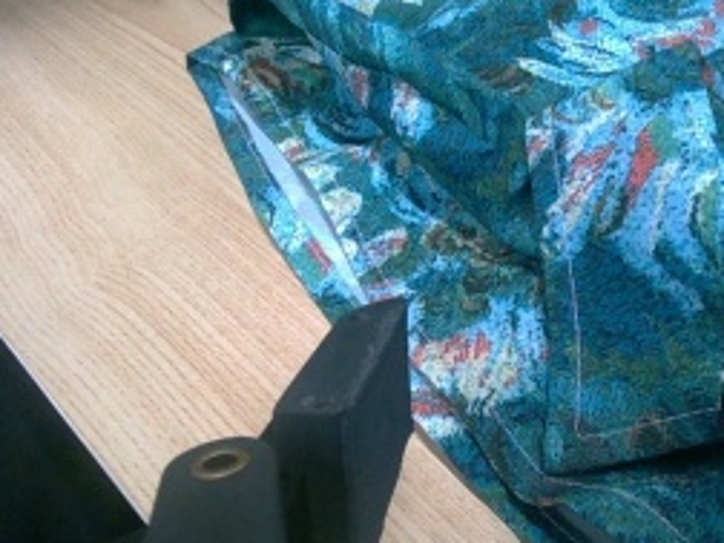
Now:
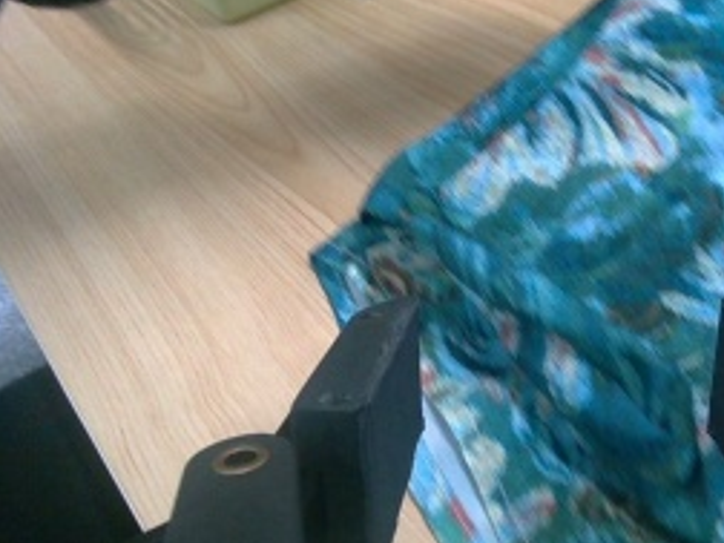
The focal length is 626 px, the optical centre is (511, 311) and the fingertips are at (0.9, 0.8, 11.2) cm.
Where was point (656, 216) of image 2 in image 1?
out of view
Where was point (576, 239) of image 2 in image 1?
[436, 28]
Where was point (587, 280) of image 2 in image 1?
[446, 55]
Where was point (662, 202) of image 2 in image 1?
out of view
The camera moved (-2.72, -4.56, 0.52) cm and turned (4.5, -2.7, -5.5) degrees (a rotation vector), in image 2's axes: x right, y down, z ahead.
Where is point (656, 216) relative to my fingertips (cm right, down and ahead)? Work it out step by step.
In image 1: out of view, so can't triangulate
Depth ≈ 18.0 cm
Right of the camera = (x - centre x) · depth / focal length = (656 - 511) · 18.0 / 626 = 4.2 cm
Down from the camera = (y - centre y) · depth / focal length = (216 - 311) · 18.0 / 626 = -2.7 cm
From the fingertips = (right, down, depth) - fingertips = (4.2, -2.7, 18.0) - (0.9, 0.8, 11.2) = (3.3, -3.5, 6.8) cm
If I closed now, would that point be between the fingertips? no
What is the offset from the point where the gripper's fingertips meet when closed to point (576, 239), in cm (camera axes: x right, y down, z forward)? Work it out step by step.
In image 1: (436, 28)
Lens distortion: small
With the camera's turn undone = (436, 28) rotated by (-4.5, 2.7, 5.5) degrees = (492, 82)
Shift in y = 82 - 239 = -157 px
Pixels from centre = 82 - 311 = -229 px
Depth = (focal length · move down - pixels from centre · move ahead) / shift = (626 · (-4.56) - (-229) · 0.52) / (-157) = (-2854.56 - (-119.08)) / (-157) = -2735.48 / (-157) = 17.4 cm
Right of the camera = (x - centre x) · depth / focal length = (576 - 511) · 17.4 / 626 = 1.8 cm
Down from the camera = (y - centre y) · depth / focal length = (239 - 311) · 17.4 / 626 = -2.0 cm
From the fingertips = (right, down, depth) - fingertips = (1.8, -2.0, 17.4) - (0.9, 0.8, 11.2) = (0.9, -2.8, 6.2) cm
If I closed now, would that point be between the fingertips? no
